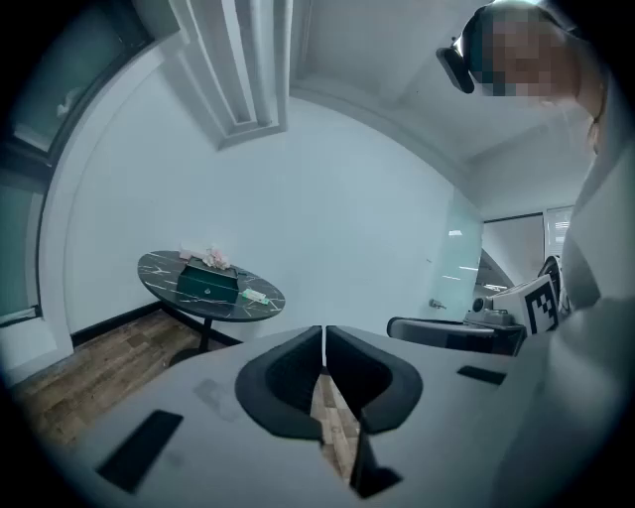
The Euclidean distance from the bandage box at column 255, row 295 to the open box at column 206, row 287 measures 9.4 inches.
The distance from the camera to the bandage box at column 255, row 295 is 26.3 inches.
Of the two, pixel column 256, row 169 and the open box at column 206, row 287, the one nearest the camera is the open box at column 206, row 287.
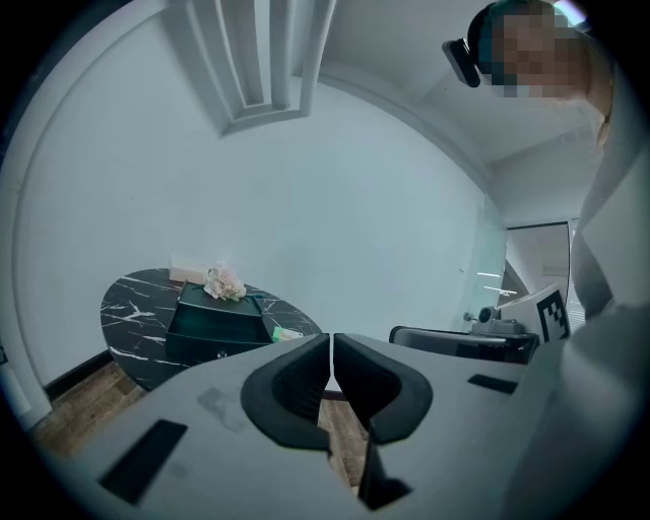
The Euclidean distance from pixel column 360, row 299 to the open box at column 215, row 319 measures 33.5 inches.
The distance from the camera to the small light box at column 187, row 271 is 19.5 inches.
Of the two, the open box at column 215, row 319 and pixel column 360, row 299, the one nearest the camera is the open box at column 215, row 319.
